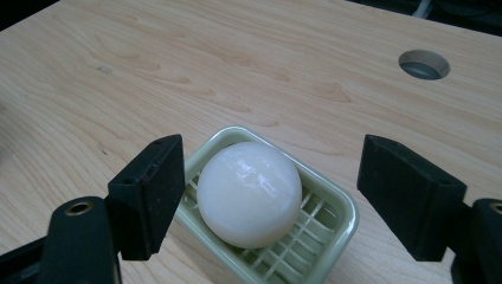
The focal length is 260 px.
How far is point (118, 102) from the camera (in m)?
0.283
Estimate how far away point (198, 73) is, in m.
0.298
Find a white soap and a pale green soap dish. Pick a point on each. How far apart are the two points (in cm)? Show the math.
White soap: at (250, 185), depth ≈ 15.2 cm
Pale green soap dish: at (297, 260), depth ≈ 16.1 cm
Gap in the image plane ≈ 5.8 cm
Depth gap = 16.1 - 15.2 = 0.9 cm
Distance = √(gap in the image plane² + depth gap²) = √(5.8² + 0.9²) = 5.9 cm
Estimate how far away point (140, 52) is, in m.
0.332
